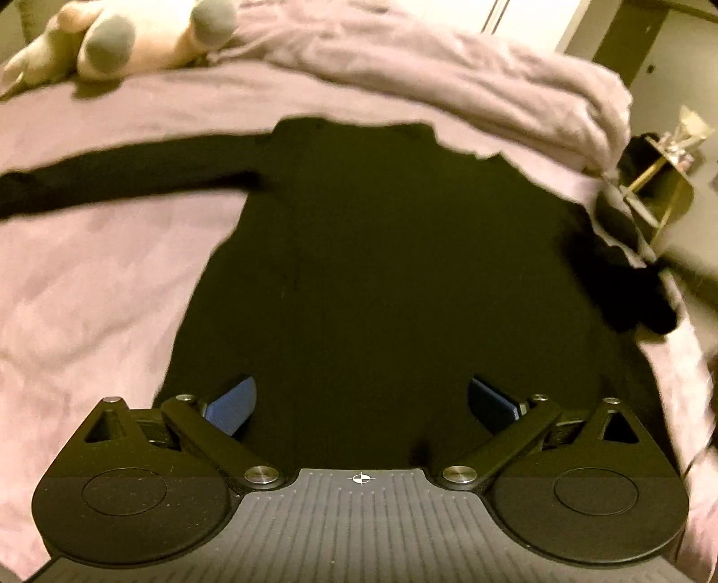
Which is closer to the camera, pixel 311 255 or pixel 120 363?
pixel 120 363

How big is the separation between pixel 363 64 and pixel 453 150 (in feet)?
0.89

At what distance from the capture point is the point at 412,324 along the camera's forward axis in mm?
213

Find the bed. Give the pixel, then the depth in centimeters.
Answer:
(90,278), 17.6 centimeters

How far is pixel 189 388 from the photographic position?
14.2 cm

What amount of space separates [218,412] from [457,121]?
1.996 ft

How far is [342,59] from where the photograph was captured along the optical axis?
1.654 feet

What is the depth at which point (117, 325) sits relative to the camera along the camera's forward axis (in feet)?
0.54

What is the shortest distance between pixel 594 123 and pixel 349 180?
24.68 inches

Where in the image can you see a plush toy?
(120,40)

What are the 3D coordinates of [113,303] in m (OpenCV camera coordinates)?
(-0.157, 0.005, 0.172)

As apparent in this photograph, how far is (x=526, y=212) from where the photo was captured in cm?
35.4

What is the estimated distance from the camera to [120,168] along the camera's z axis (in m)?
0.22

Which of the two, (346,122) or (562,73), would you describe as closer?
(346,122)

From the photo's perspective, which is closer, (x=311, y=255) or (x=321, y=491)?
(x=321, y=491)

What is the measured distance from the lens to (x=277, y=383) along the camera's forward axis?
0.16m

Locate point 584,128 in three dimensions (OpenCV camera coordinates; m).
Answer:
(0.474, -0.351, 0.518)

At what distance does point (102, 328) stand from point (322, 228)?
6.63 inches

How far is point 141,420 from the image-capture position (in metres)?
0.08
